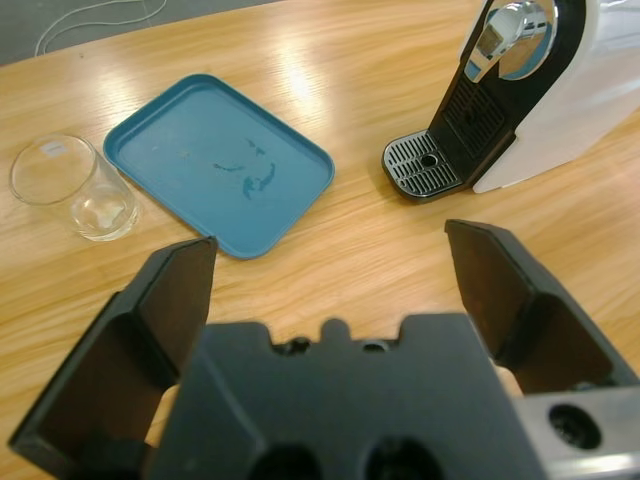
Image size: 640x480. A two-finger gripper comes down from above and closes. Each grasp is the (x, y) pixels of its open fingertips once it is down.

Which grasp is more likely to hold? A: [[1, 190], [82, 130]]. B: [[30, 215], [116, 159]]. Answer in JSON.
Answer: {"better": "B", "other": "slips"}

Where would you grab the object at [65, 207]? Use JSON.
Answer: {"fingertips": [[33, 221], [113, 154]]}

